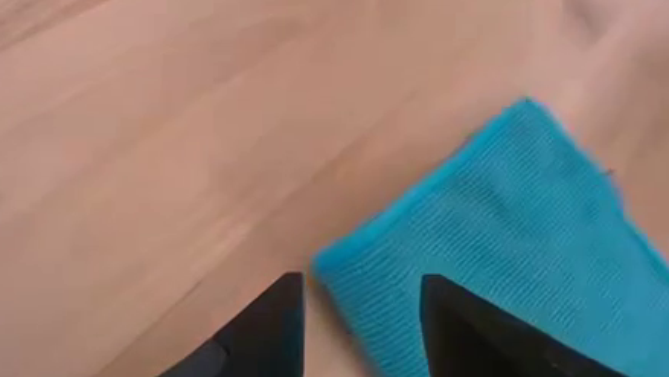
**Question:** How far into the scene is point column 526, row 237, counting from the camera in cm?
**Answer:** It's about 19.8 centimeters away.

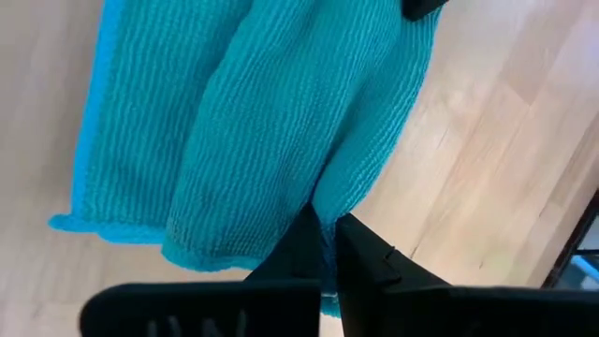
**Question:** How far into the scene is point column 470, row 33, counting from the camera in cm?
**Answer:** It's about 14.9 centimeters away.

